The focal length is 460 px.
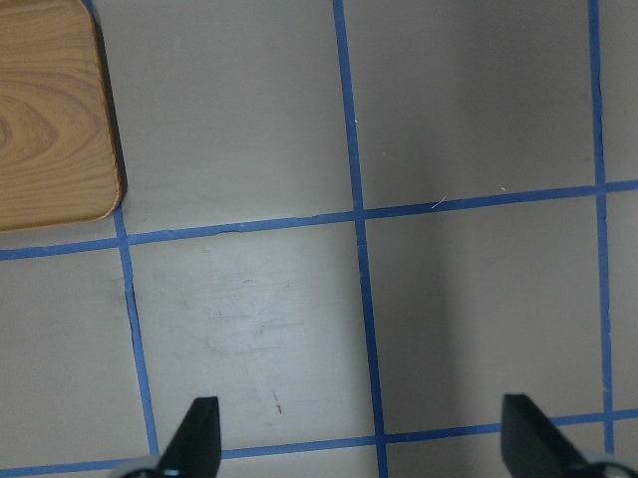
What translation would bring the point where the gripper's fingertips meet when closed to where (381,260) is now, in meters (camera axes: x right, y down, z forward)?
(0.047, -0.036, 0.307)

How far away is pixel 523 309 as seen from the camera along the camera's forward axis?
1.547 ft

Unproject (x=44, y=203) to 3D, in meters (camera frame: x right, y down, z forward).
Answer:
(-0.281, -0.035, 0.463)

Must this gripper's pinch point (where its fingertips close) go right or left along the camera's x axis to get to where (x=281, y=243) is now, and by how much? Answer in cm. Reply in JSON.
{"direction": "left", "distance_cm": 5.4}

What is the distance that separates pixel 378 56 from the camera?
1.465 feet

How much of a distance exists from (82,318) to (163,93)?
0.246 m

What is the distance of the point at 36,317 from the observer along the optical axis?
0.478 m

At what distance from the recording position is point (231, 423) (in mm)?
488

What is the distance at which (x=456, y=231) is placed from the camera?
46.4 centimetres

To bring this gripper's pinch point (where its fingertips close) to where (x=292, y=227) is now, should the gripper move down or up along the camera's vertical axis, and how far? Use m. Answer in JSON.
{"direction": "up", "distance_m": 0.069}

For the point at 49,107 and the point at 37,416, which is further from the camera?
the point at 37,416

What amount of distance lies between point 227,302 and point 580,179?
375mm

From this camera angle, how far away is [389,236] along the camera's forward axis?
1.526 ft

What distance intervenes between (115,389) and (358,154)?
35.3 centimetres

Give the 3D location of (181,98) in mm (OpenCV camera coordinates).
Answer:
(-139, -138, 453)

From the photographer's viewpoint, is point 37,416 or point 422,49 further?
point 37,416

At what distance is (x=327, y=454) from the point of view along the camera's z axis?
0.490 m

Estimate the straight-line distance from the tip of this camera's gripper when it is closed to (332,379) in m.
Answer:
0.334

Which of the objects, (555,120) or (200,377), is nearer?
(555,120)

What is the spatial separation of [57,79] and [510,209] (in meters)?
0.465

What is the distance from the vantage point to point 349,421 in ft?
1.595

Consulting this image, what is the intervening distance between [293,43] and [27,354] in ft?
1.381

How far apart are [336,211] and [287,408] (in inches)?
8.42

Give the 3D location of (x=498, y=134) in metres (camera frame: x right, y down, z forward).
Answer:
(0.172, -0.102, 0.453)

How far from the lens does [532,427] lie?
0.407 feet
